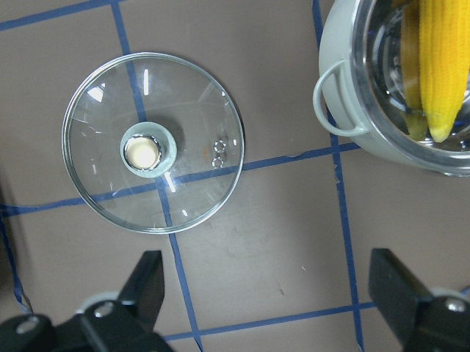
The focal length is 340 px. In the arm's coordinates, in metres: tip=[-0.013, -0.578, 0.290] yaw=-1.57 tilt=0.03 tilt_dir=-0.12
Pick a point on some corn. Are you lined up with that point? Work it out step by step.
Corn: at (444, 23)
Going straight down, the gripper lands at: (254, 163)
Gap right in the image: about 0.188 m
Gap up in the image: about 0.152 m
Image right, in the arm's axes = (cos(yaw), sin(yaw)) = (cos(-1.57), sin(-1.57)) = (0.001, -1.000)
Image up, in the arm's axes = (-sin(yaw), cos(yaw)) = (1.000, 0.001)
Move = gap right * image right + gap up * image up = 0.188 * (0.001, -1.000) + 0.152 * (1.000, 0.001) = (0.152, -0.188) m
Target = tip + move = (-0.013, -0.578) + (0.152, -0.188) = (0.139, -0.766) m
Length of the move = sqrt(0.152^2 + (-0.188)^2) = 0.242 m
Lined up (within 0.02 m)? 0.242 >= 0.02, so no
